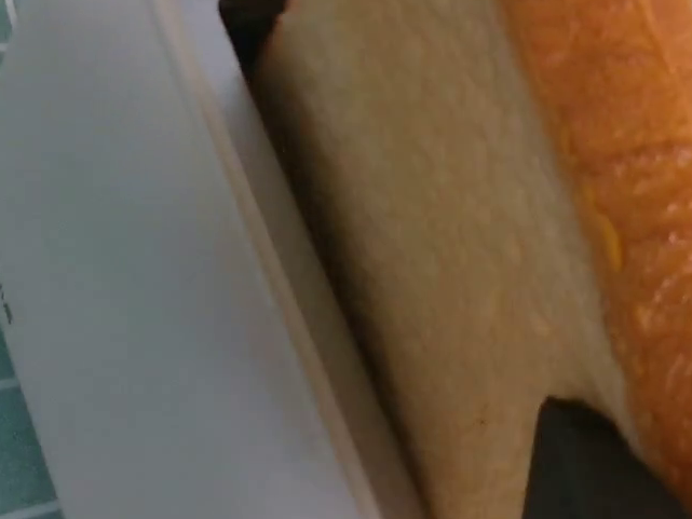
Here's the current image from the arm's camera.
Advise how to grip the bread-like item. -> Gently, without squeezing it.
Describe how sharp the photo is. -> Soft and somewhat blurry.
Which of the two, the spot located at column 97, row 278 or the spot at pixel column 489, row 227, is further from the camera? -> It would be the spot located at column 97, row 278.
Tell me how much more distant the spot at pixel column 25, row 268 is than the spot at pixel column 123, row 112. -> 2.4 in.
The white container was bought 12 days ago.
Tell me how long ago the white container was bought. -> 12 days ago.
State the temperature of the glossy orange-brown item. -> I can't tell its temperature from the photo.
